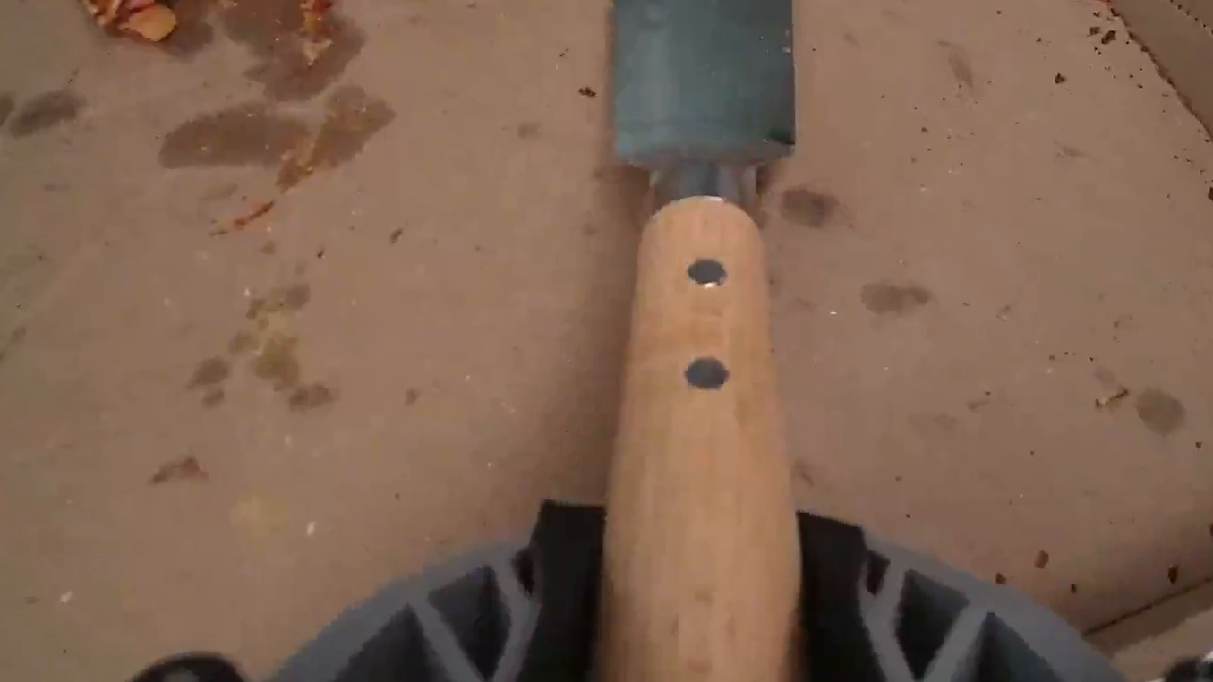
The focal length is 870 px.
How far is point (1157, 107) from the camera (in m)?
0.23
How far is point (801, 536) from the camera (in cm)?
11.7
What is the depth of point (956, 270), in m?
0.20
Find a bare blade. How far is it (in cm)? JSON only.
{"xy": [704, 17], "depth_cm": 22.3}
